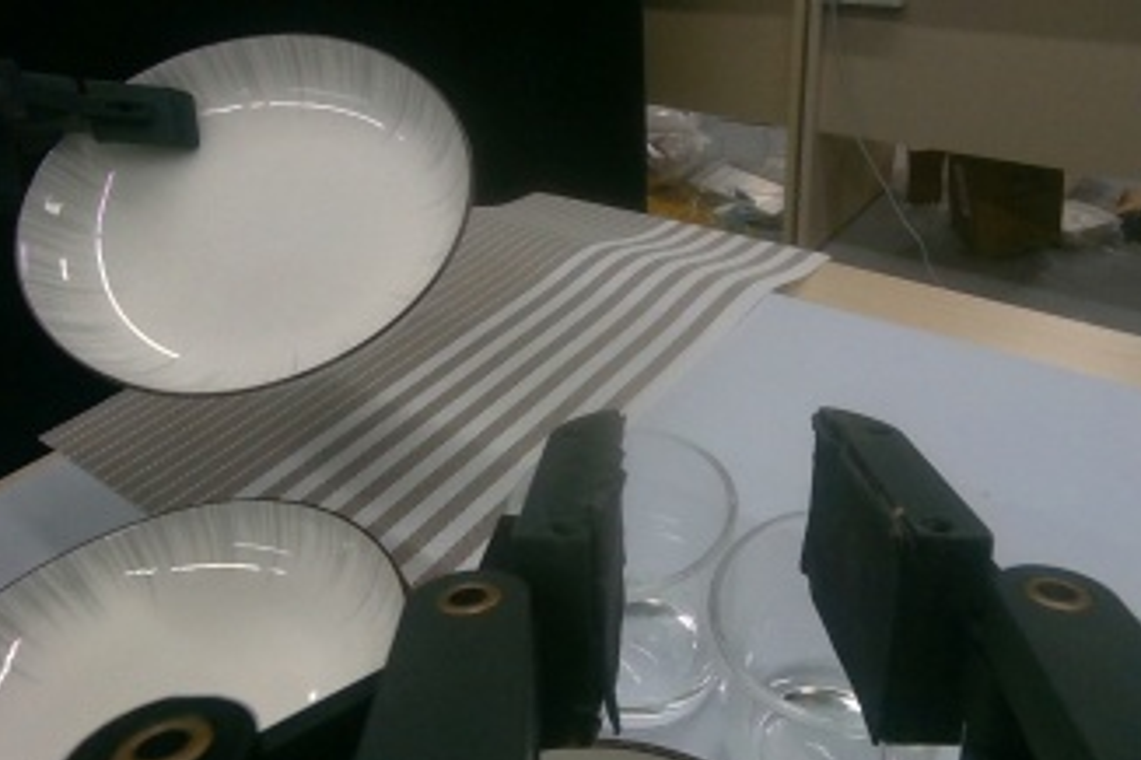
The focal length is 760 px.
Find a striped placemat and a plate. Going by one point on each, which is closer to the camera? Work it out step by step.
Striped placemat: at (586, 292), depth ≈ 52.3 cm
Plate: at (222, 260), depth ≈ 32.6 cm
Compare the depths: 32.6 < 52.3
Closer: plate
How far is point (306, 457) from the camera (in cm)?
40.4
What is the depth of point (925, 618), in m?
0.074
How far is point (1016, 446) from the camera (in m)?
0.374
